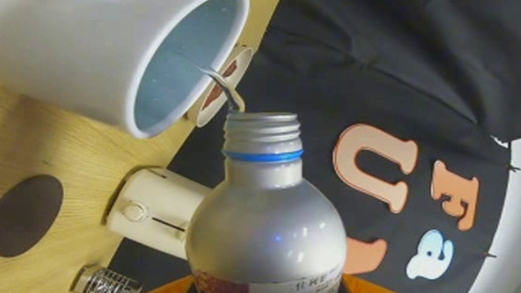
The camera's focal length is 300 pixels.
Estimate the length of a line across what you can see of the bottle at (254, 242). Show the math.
Real size: about 6.1 cm
Opposite edges: (186, 242), (345, 242)
Size in pixels = 345 - 186 = 159 px
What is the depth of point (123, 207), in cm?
38.5
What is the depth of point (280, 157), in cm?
10.1
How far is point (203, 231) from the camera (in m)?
0.11
